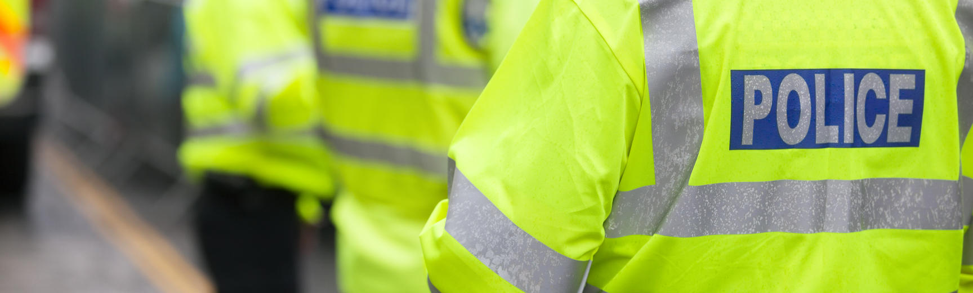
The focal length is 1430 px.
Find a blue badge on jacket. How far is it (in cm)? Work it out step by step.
Location: (825, 108)
Opposite edges: (732, 110), (923, 104)
Span in the image = √((923 - 732)² + (110 - 104)²) = 191 px
Physical span ≈ 19.2 cm
Distance = focal length × physical span / span in the image = 1430 × 19.2 / 191 = 143.7 cm
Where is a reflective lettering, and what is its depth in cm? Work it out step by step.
Location: (752, 104)
Opposite edges: (747, 143), (761, 75)
Span in the image = √((761 - 747)² + (143 - 75)²) = 69 px
Physical span ≈ 6.9 cm
Distance = focal length × physical span / span in the image = 1430 × 6.9 / 69 = 143.0 cm
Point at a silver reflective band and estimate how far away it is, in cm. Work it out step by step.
Location: (793, 207)
Opposite edges: (612, 213), (959, 202)
Span in the image = √((959 - 612)² + (213 - 202)²) = 347 px
Physical span ≈ 35.3 cm
Distance = focal length × physical span / span in the image = 1430 × 35.3 / 347 = 145.5 cm
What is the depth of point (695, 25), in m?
1.38
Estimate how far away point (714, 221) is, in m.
1.44
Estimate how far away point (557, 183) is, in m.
1.37
